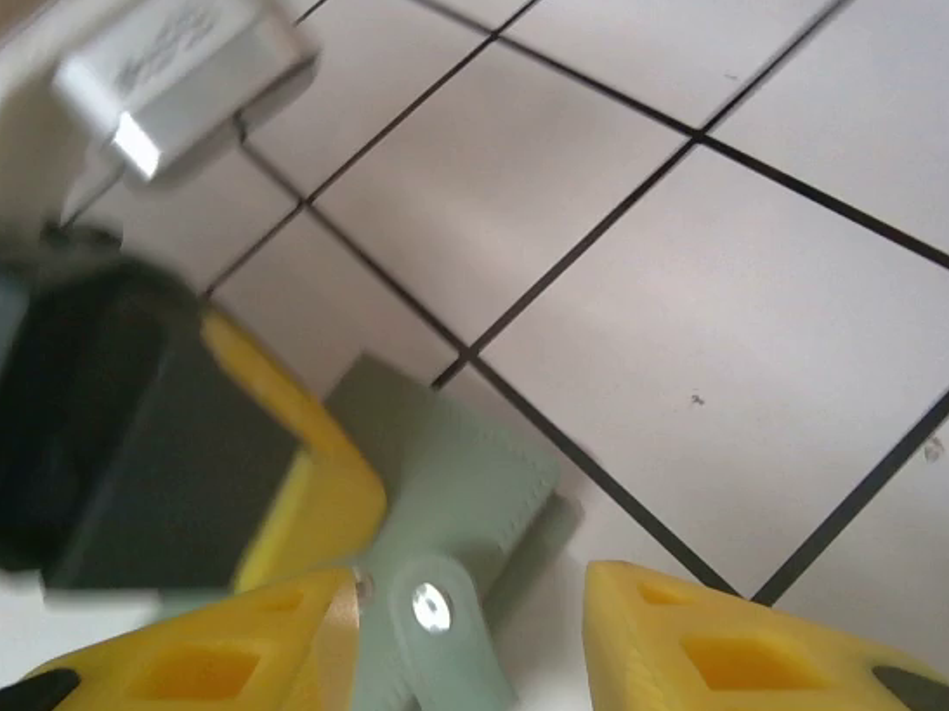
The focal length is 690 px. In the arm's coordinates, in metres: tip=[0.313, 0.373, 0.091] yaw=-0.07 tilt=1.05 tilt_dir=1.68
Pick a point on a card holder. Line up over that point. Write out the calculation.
Card holder: at (446, 453)
Spot straight below the gripper: (574, 669)
Offset right in the picture ≈ -0.026 m
Offset up in the picture ≈ 0.051 m
Picture right, in the arm's axes = (cos(yaw), sin(yaw)) = (cos(-0.07), sin(-0.07)) = (0.998, -0.070)
Picture up, in the arm's axes = (-sin(yaw), cos(yaw)) = (0.070, 0.998)
Move = offset right × picture right + offset up × picture up = -0.026 × (0.998, -0.070) + 0.051 × (0.070, 0.998) = (-0.022, 0.053) m
Goal = tip + move = (0.313, 0.373) + (-0.022, 0.053) = (0.291, 0.426) m
Length of the move = √((-0.022)² + 0.053²) = 0.057 m
Lined up before the move (within 0.02 m)? 0.057 ≥ 0.02, so no
